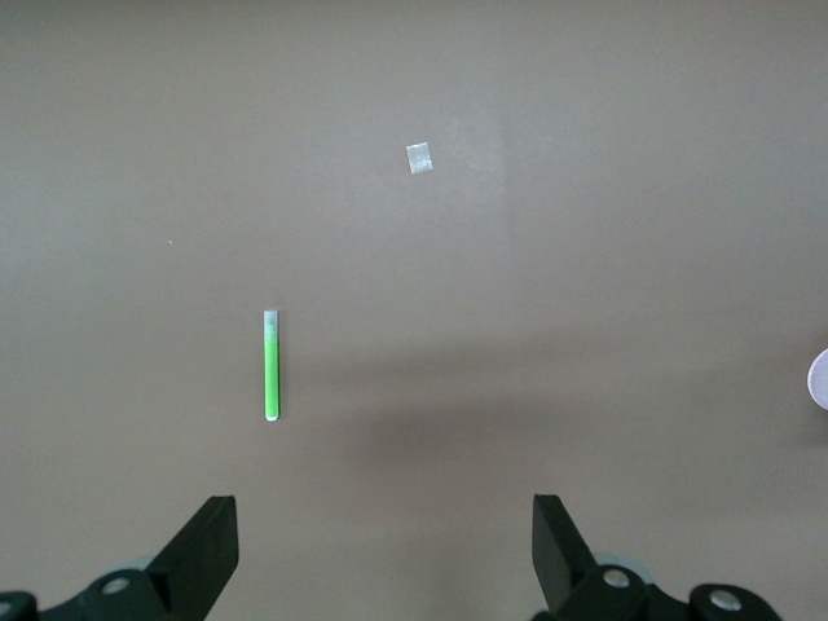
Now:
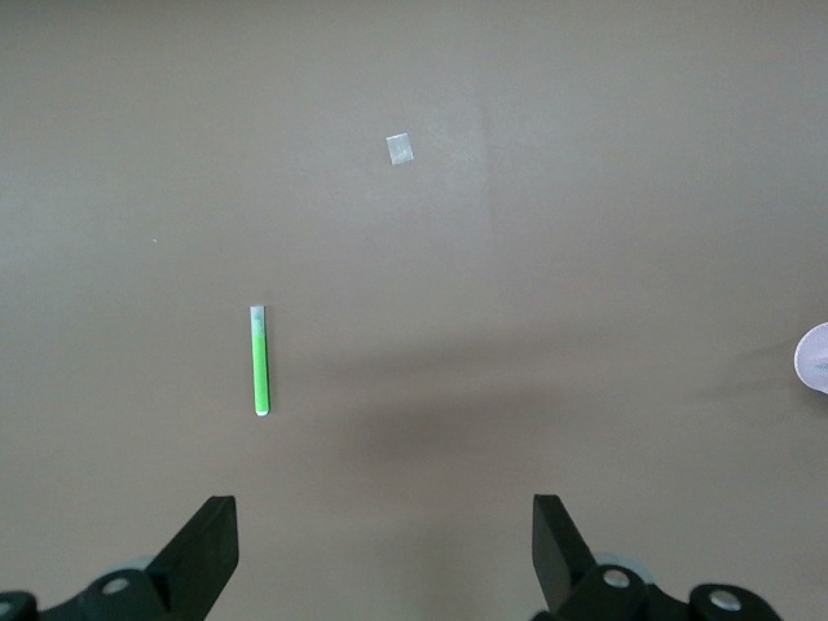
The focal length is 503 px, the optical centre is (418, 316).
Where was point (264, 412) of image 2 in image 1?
[274, 417]
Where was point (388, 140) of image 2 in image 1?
[408, 149]
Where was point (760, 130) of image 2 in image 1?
[779, 149]
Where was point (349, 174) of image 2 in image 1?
[368, 181]
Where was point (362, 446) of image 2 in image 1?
[372, 455]
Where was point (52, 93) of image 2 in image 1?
[73, 93]
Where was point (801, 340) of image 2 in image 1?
[815, 360]
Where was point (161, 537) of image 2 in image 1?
[164, 541]
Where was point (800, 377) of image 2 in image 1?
[812, 396]
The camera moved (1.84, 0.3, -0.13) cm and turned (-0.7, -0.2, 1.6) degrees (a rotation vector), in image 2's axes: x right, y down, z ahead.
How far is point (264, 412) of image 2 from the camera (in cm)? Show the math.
Match in image 1: (274, 417)
Lens distortion: small
With the camera's turn undone = (274, 417) rotated by (0.7, 0.2, -1.6) degrees = (279, 414)
Disparity in x = 279 - 264 = 15 px
Pixels from centre = 279 - 418 = -139 px
Depth = (focal length * move right - pixels from centre * move ahead) / disparity = (503 * 1.84 - (-139) * (-0.13)) / 15 = (925.52 - 18.07) / 15 = 907.45 / 15 = 60.5 cm
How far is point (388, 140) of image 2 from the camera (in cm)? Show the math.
Match in image 1: (408, 149)
Lens distortion: small
With the camera's turn undone = (408, 149) rotated by (0.7, 0.2, -1.6) degrees = (405, 142)
Disparity in x = 405 - 388 = 17 px
Pixels from centre = 405 - 418 = -13 px
Depth = (focal length * move right - pixels from centre * move ahead) / disparity = (503 * 1.84 - (-13) * (-0.13)) / 17 = (925.52 - 1.69) / 17 = 923.83 / 17 = 54.3 cm
